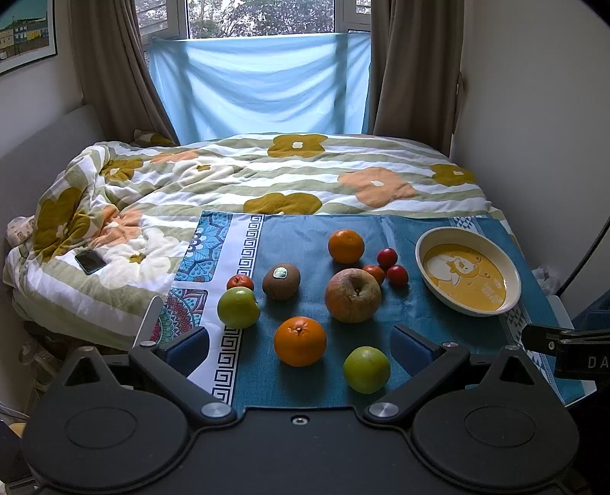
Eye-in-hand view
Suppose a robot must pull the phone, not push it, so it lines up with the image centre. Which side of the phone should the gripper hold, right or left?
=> right
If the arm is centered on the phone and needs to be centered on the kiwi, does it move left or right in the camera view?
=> right
